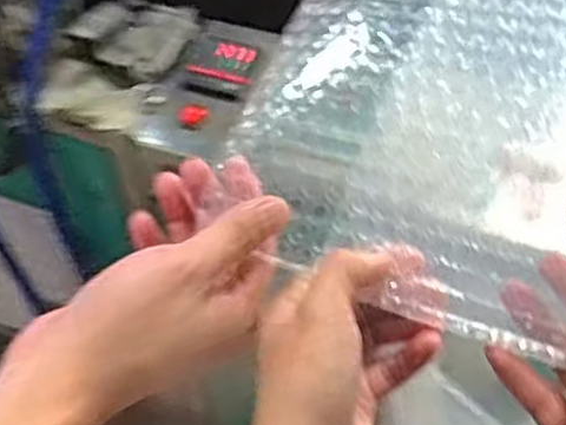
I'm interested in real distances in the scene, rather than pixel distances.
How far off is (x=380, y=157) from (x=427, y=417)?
1.215ft

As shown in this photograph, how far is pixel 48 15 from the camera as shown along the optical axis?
92.4cm

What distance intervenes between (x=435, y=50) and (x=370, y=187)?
7.0 centimetres

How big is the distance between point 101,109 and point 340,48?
53.7cm

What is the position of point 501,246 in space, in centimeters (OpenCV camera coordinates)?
(9.6, 1.5, 37.0)

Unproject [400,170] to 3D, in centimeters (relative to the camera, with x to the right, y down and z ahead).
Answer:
(5.3, -1.9, 38.3)

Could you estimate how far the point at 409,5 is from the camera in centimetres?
40.4

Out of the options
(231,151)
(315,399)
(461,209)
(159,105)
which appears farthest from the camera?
(159,105)

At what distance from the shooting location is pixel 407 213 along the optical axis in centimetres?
37.8

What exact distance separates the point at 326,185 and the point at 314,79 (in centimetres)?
5.5

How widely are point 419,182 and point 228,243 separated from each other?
0.089 metres

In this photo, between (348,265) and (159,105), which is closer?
(348,265)

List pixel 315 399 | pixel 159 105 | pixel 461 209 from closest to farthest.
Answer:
pixel 315 399 < pixel 461 209 < pixel 159 105

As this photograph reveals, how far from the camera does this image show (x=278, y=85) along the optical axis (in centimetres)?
41.9

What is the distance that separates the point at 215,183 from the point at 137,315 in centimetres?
8.9

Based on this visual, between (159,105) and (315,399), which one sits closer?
(315,399)

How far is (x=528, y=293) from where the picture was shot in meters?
0.362

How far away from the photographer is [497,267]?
0.368 m

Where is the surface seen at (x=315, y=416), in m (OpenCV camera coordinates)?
(0.013, 0.078, 0.333)

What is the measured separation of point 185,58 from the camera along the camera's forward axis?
901 millimetres

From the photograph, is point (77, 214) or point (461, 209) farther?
point (77, 214)

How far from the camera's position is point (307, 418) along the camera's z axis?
0.332m

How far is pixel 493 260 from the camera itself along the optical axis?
36.9 centimetres
